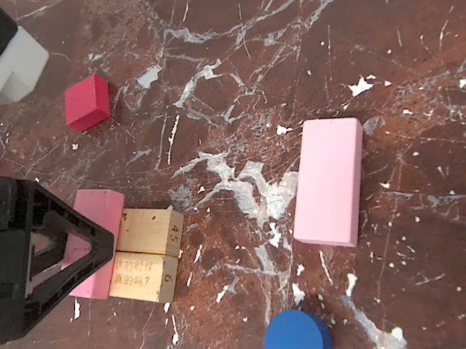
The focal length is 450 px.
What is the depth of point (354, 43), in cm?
26.2
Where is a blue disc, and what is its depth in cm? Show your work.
Pixel: (296, 343)
Endpoints: (264, 346), (332, 346)
Size in the image = 332 - 264 = 68 px
Actual size ~ 3.2 cm
Distance from the camera = focal length * actual size / size in the image = 450 * 3.2 / 68 = 21.2 cm
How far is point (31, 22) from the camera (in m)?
0.427
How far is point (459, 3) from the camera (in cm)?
24.0
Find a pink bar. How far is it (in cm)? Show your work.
Pixel: (327, 207)
Endpoints: (325, 244), (332, 119)
Size in the image = sqrt((332 - 325)**2 + (244 - 119)**2) = 125 px
Actual size ~ 6.1 cm
Distance from the camera = focal length * actual size / size in the image = 450 * 6.1 / 125 = 22.0 cm
